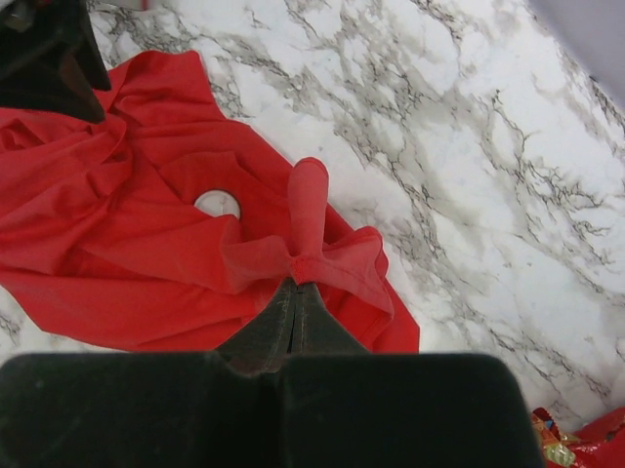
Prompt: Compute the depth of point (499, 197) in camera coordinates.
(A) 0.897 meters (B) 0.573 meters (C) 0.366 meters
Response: (C)

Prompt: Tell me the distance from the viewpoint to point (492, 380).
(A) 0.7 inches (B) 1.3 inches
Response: (B)

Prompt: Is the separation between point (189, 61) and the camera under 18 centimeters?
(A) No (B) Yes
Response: (A)

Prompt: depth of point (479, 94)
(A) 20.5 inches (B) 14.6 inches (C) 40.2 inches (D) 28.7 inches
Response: (B)

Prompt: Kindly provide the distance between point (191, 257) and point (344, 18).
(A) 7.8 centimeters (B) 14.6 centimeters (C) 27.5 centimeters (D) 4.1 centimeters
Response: (C)

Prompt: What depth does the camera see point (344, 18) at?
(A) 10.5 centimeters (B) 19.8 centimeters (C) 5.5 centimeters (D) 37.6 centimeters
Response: (D)

